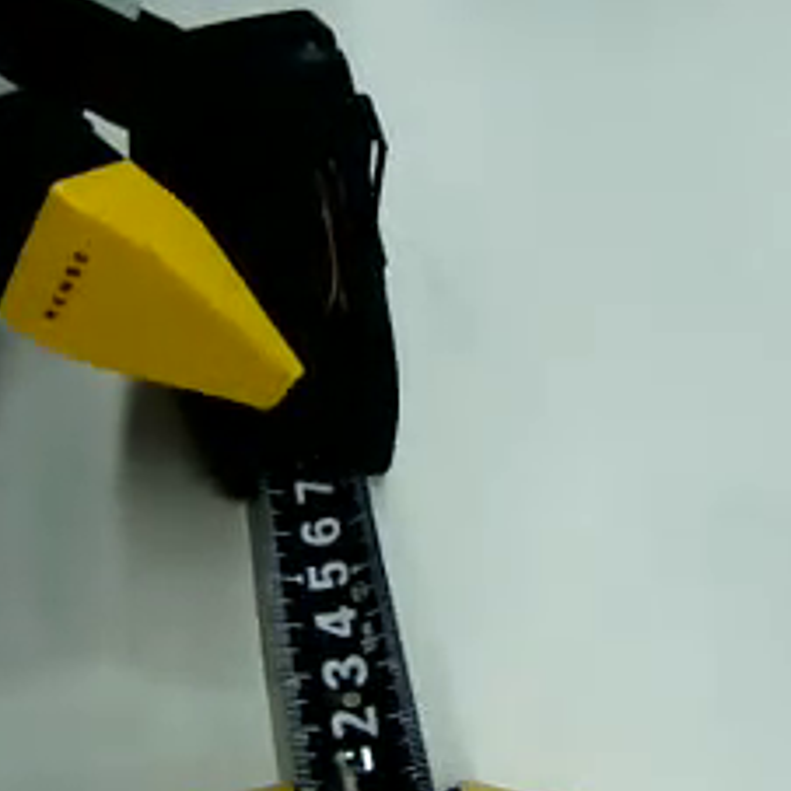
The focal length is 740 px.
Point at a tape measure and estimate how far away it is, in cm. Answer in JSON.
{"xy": [351, 733], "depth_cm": 12.1}
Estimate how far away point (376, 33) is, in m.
0.307
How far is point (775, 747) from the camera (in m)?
0.124
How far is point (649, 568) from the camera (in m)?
0.149
